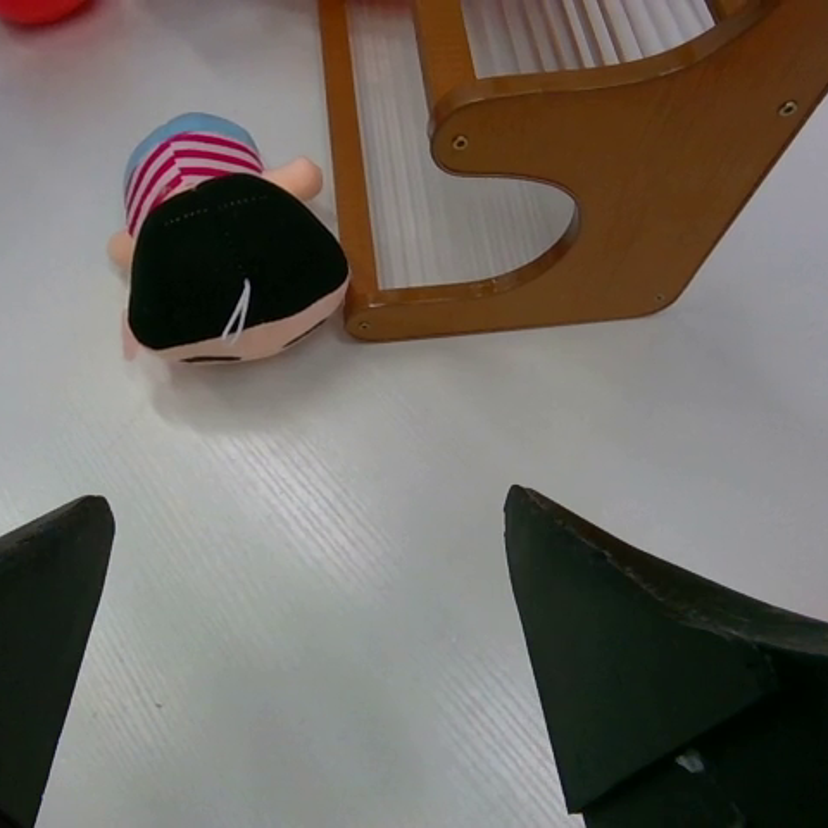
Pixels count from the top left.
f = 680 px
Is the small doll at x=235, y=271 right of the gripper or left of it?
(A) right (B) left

B

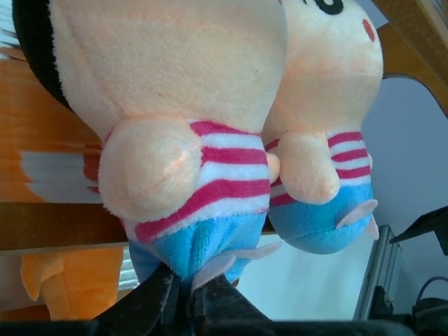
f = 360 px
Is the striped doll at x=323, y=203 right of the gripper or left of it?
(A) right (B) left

A

